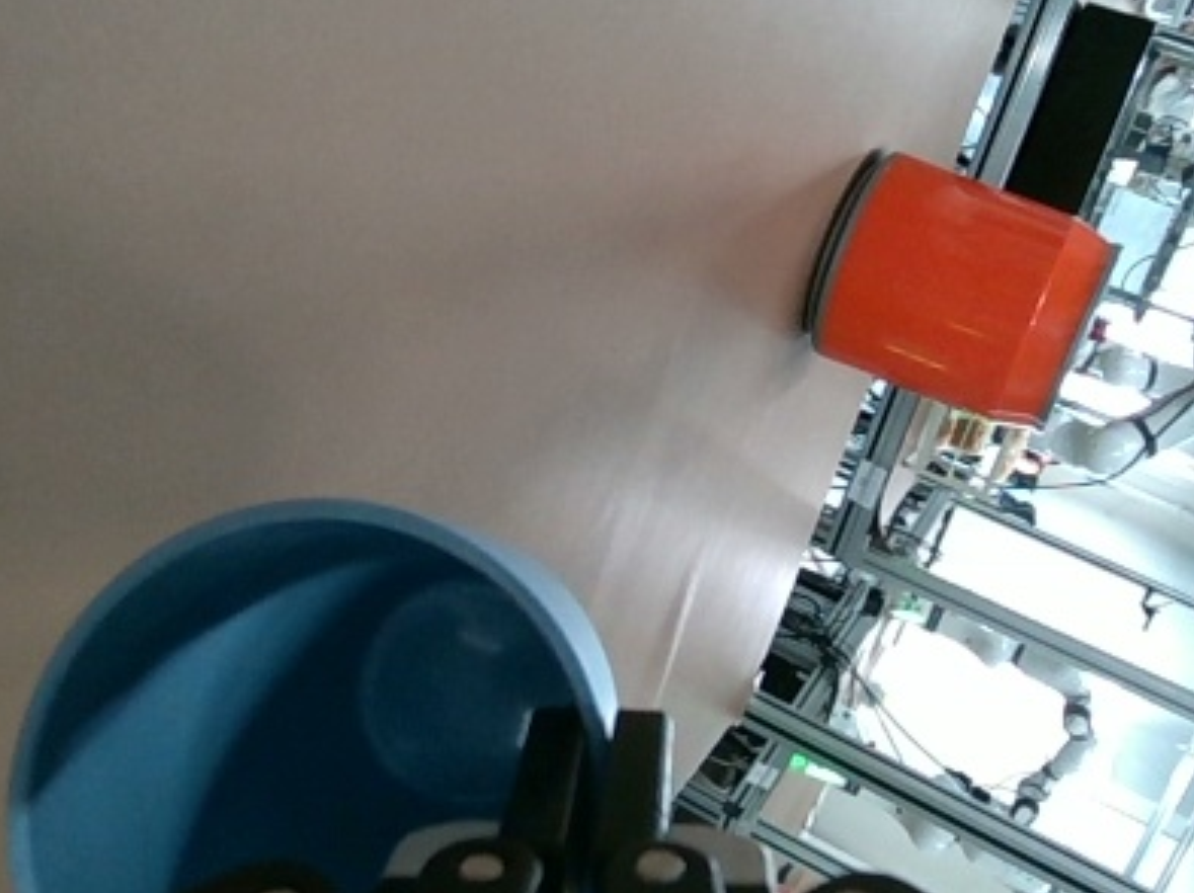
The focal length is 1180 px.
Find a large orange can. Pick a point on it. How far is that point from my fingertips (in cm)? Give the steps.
Where the fingertips would meet: at (597, 822), depth ≈ 16.4 cm
Large orange can: at (955, 287), depth ≈ 88.4 cm
Forward = object depth − fingertip depth = 88.4 − 16.4 = 72.0 cm
Right of the fingertips ≈ 22.3 cm
Down from the fingertips ≈ -13.0 cm
Total distance = √(forward² + right² + down²) = √(72.0² + 22.3² + (-13.0)²) = 76.5 cm
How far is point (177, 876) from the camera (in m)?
0.194
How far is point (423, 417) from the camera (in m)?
0.439
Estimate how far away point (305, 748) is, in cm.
22.2
